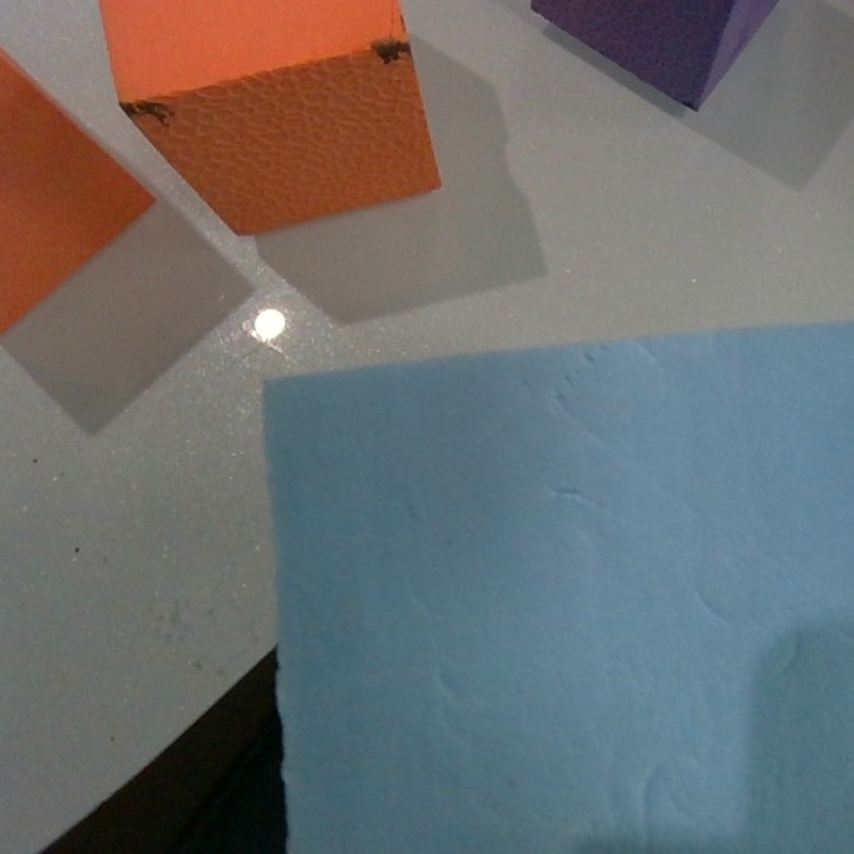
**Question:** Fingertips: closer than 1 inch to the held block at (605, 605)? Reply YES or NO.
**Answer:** NO

